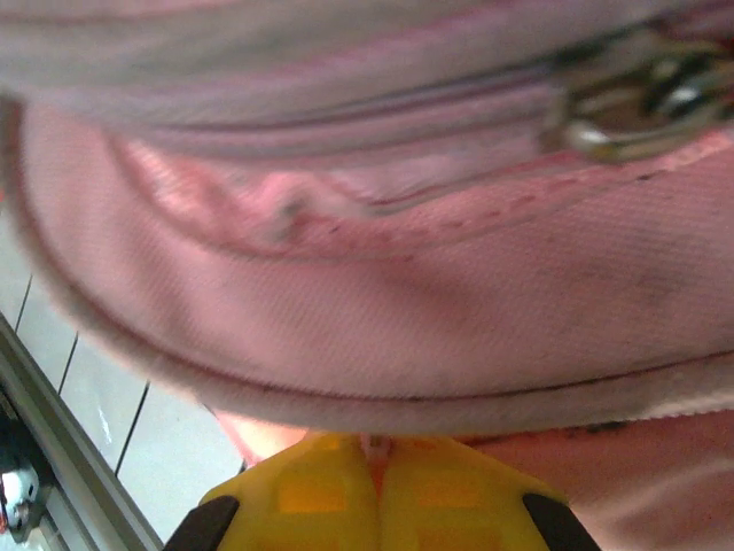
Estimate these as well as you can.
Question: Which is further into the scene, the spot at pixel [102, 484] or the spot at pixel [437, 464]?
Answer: spot at pixel [102, 484]

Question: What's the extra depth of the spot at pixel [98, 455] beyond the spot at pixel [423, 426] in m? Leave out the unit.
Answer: 0.247

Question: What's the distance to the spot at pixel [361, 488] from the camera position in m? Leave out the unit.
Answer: 0.066

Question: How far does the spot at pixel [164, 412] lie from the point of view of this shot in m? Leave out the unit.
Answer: 0.292

